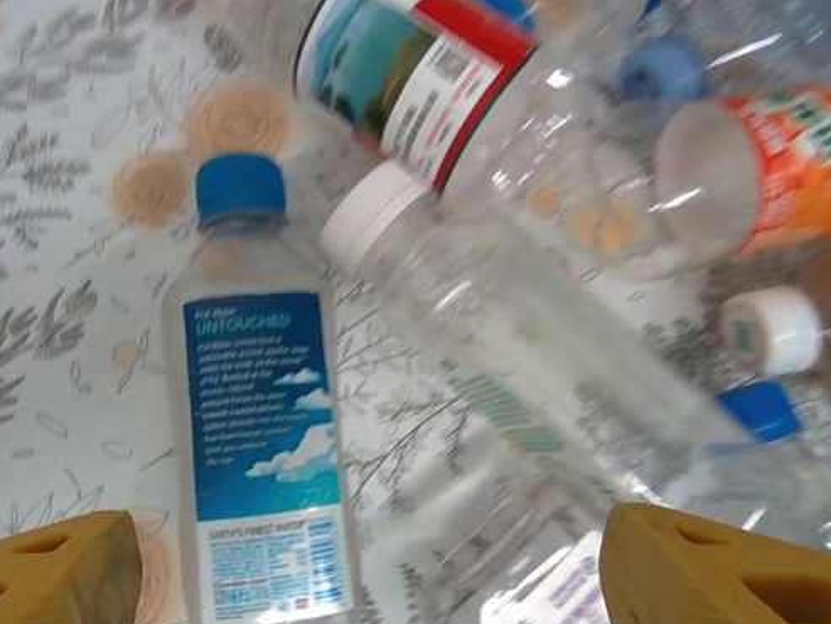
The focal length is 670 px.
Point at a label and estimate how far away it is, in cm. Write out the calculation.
Position in the image: (265, 432)
Edge pixels: (250, 296), (278, 620)
Span in the image = √((278 − 250)² + (620 − 296)²) = 325 px
True span ≈ 8.8 cm
Distance = focal length × true span ÷ span in the image = 670 × 8.8 ÷ 325 = 18.1 cm
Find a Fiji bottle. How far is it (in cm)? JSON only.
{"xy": [268, 542], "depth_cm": 17.6}
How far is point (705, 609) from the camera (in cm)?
6.7
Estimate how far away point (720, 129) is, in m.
0.221
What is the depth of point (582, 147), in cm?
27.2
